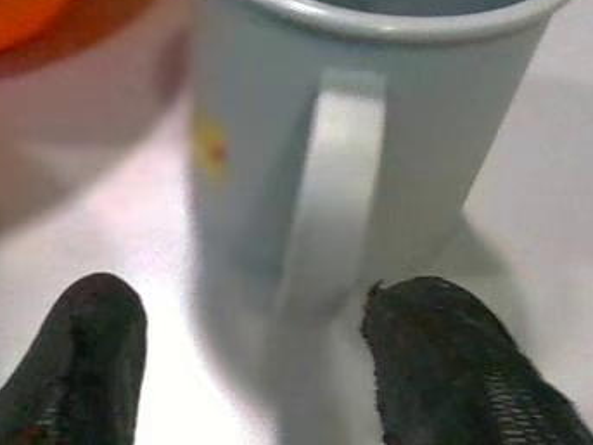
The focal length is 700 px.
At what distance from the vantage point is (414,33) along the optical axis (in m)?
0.122

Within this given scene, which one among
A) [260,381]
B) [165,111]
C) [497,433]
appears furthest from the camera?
[165,111]

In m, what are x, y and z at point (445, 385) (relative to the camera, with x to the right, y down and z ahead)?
(0.015, 0.017, 0.075)

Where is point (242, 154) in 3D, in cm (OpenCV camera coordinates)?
(-1.2, -1.4, 15.2)

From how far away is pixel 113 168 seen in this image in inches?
7.64

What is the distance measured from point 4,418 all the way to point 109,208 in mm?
124

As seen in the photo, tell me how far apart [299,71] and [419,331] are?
6.4cm

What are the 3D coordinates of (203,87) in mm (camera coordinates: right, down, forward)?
(-21, -29, 153)

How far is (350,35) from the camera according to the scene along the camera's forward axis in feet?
0.401

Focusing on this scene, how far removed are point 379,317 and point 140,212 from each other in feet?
0.347

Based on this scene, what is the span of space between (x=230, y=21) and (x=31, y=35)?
0.387 ft

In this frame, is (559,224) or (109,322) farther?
(559,224)

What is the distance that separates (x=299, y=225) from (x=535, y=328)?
0.085 m

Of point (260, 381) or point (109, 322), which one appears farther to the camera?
point (260, 381)

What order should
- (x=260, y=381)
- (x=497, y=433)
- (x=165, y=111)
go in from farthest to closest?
(x=165, y=111) > (x=260, y=381) > (x=497, y=433)

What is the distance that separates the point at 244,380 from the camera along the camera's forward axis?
156 mm

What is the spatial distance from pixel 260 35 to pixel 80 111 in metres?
0.095

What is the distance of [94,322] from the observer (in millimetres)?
80

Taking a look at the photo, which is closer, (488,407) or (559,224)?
(488,407)

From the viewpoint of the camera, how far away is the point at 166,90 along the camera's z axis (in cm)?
21.8

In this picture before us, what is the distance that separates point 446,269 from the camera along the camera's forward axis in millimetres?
185

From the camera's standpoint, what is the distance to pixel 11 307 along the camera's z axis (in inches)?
6.35

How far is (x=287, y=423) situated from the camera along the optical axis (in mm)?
149
